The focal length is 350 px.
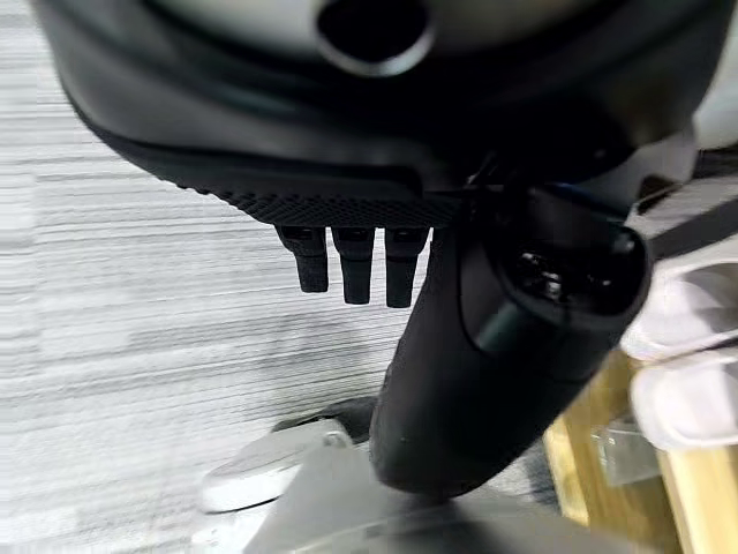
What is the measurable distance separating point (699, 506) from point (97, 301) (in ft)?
2.393

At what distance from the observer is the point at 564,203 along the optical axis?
0.177 feet

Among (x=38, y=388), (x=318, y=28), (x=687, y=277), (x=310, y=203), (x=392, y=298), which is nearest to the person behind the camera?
(x=318, y=28)

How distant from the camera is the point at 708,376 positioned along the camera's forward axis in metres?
0.306

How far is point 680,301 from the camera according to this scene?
0.310 metres

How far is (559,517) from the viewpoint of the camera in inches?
3.45

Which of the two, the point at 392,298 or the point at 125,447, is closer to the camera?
the point at 392,298

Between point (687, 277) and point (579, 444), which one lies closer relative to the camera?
point (687, 277)

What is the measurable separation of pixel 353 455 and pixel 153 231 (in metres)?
0.479

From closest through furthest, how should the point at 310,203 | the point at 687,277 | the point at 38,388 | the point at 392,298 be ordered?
the point at 310,203 < the point at 392,298 < the point at 687,277 < the point at 38,388

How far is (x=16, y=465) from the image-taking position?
43.1cm

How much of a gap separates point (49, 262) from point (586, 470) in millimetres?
800

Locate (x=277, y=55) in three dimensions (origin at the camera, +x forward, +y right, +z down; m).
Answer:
(0.042, -0.013, -0.028)

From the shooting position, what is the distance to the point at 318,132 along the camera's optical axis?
5.0cm

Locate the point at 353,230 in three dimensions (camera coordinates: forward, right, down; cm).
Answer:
(14.9, -1.4, -2.6)

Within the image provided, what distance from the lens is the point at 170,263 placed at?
0.506 meters

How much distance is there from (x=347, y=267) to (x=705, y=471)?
393mm

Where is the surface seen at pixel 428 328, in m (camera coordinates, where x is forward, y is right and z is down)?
(0.065, 0.008, 0.007)

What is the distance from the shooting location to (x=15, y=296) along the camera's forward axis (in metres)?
0.455

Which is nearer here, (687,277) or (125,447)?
(687,277)

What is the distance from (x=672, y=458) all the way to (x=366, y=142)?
0.445 metres

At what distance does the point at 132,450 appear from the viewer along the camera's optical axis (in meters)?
0.463

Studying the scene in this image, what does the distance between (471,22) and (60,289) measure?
62.1 centimetres
